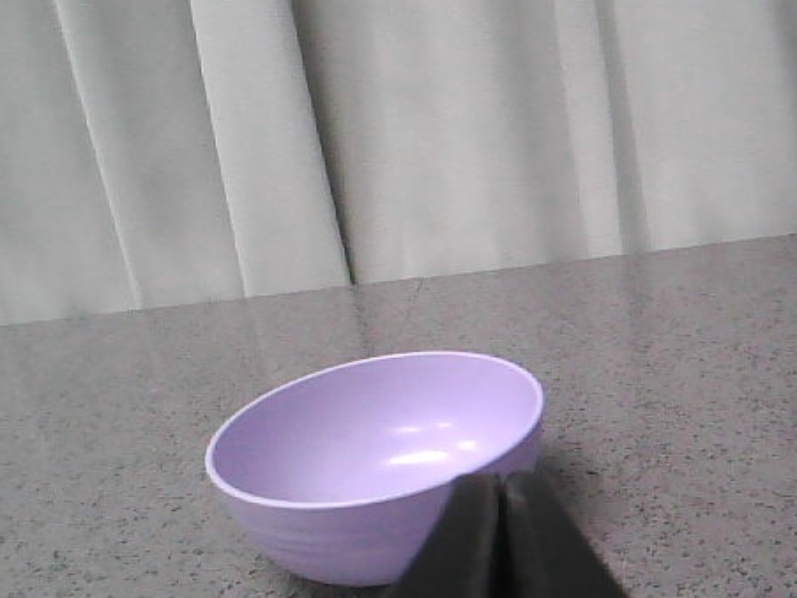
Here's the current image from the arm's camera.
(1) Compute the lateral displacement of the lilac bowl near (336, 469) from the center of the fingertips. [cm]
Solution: left 7
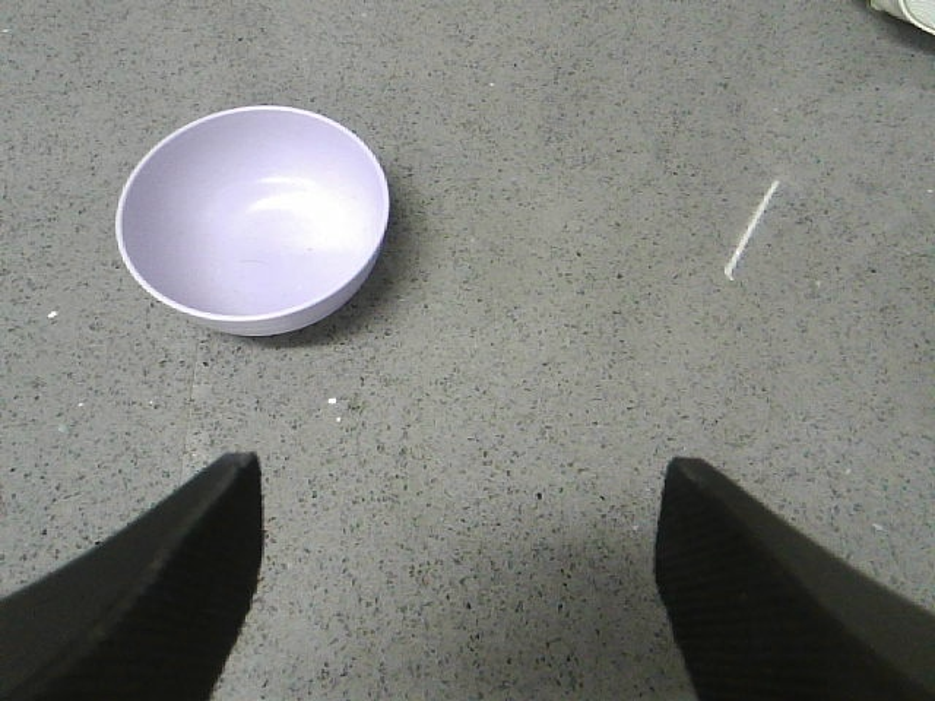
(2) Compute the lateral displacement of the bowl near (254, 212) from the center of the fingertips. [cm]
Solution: left 12
